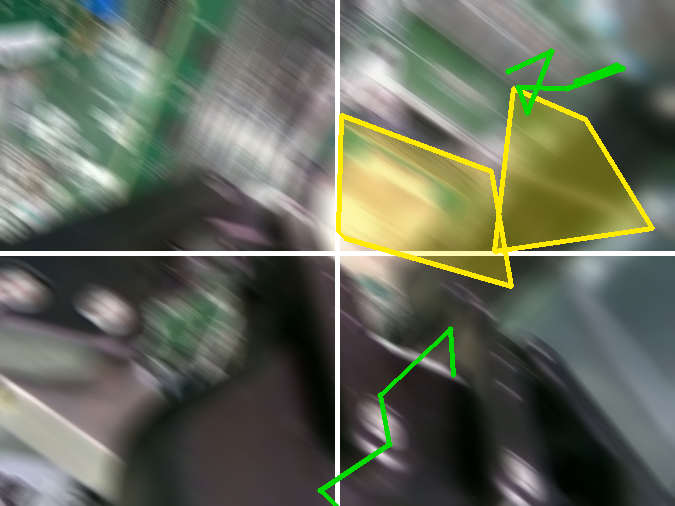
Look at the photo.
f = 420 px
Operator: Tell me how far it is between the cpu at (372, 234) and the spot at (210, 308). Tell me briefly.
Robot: Estimated: 0.099 m.
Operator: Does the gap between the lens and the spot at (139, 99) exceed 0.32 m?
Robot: No
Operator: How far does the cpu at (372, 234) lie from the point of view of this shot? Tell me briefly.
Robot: Looks like 0.148 m.
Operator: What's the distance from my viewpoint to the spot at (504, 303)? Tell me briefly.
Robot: About 0.194 m.
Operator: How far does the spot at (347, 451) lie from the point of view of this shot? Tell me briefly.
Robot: It's about 0.058 m away.
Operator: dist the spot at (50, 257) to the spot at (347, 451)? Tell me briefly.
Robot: Around 0.053 m, point to point.
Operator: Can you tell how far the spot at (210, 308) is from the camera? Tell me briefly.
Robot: It's roughly 0.205 m from the lens.
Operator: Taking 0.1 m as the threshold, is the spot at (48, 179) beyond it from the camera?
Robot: Yes
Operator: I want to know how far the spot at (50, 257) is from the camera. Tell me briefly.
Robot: 0.064 m or so.
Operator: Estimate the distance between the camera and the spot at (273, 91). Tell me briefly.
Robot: Around 0.147 m.
